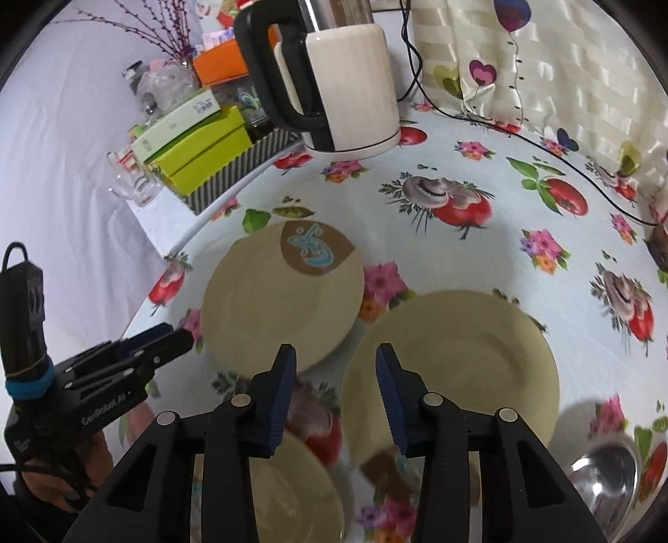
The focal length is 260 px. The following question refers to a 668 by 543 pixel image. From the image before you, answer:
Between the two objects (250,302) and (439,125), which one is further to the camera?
(439,125)

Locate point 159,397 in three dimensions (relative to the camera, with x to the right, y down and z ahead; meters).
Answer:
(-0.176, 0.114, 0.197)

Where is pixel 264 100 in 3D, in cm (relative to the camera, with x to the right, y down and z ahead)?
(-6.8, -18.0, 19.9)

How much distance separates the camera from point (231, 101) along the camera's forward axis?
416mm

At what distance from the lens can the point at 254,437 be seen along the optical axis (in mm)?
64

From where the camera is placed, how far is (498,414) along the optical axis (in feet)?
0.214

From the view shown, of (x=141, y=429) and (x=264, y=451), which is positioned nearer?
(x=264, y=451)

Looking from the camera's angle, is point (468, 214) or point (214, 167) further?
point (214, 167)

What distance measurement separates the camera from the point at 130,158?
0.404 meters

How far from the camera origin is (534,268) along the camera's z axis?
0.173 metres

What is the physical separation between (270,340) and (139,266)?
1.018 m

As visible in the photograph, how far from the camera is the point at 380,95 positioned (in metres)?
0.244

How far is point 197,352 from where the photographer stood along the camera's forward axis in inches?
8.40

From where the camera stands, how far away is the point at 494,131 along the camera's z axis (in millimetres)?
291

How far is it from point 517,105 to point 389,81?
0.214 m

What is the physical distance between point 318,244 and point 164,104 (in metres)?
0.650

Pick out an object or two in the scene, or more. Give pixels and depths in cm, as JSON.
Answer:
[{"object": "tan round plate", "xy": [280, 301], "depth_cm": 21.2}, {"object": "white electric kettle", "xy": [338, 96], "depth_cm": 23.4}]

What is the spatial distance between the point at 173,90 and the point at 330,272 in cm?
64.6
